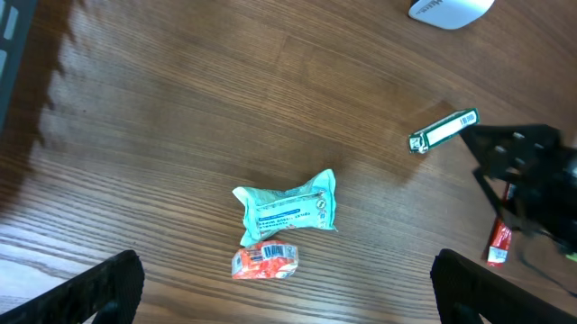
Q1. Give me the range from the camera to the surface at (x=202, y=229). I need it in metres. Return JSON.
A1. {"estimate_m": 0.352}

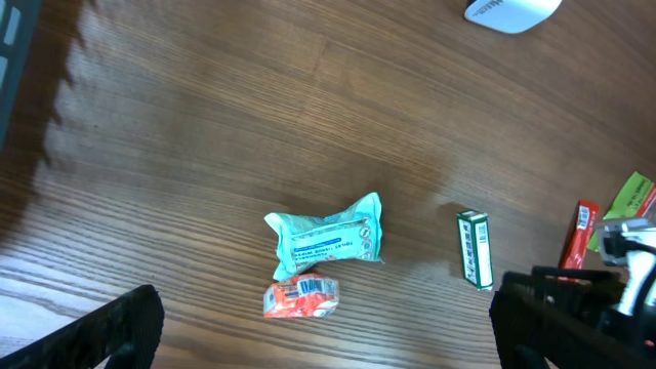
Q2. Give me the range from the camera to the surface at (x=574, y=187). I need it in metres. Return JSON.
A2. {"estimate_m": 0.476}

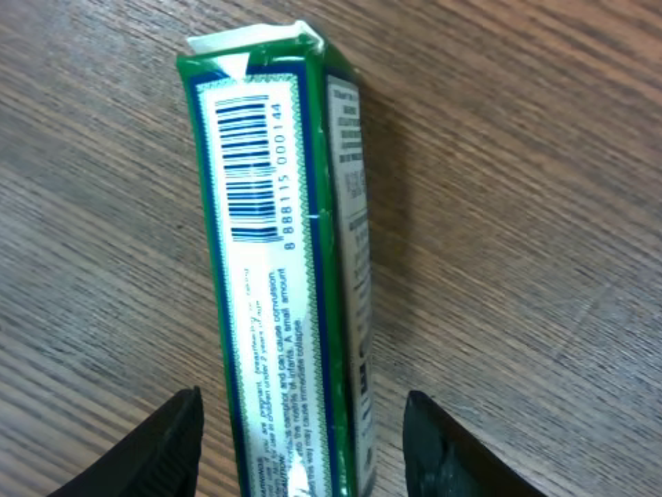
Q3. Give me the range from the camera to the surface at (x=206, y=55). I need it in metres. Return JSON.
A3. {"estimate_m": 0.071}

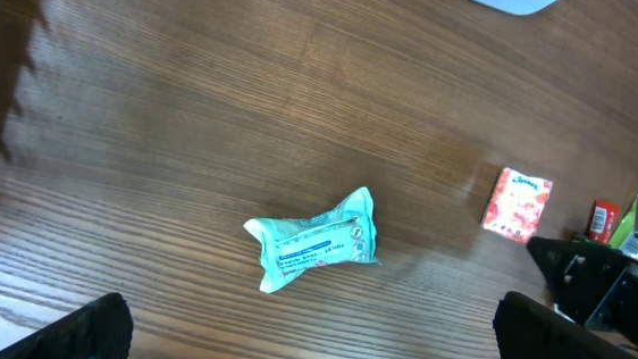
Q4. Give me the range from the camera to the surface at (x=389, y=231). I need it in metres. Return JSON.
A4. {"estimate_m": 0.402}

